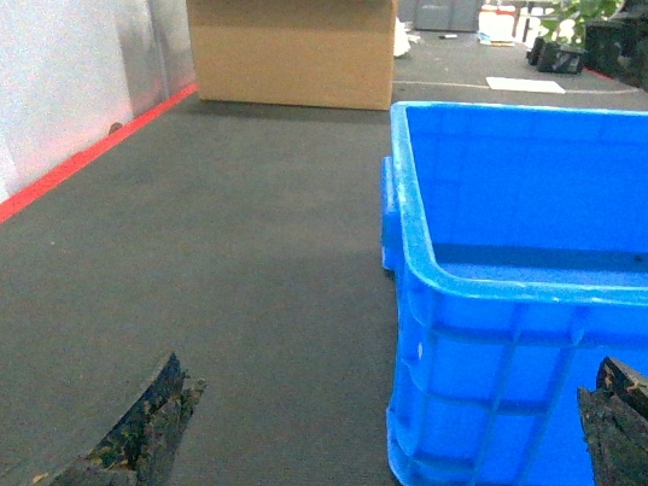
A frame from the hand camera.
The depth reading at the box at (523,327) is 21.8cm.
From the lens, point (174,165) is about 81.6cm away.
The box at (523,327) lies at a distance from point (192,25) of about 108.0cm.
